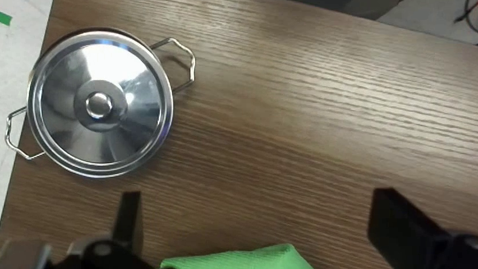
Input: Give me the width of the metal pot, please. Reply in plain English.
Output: 0.107 meters, roughly.
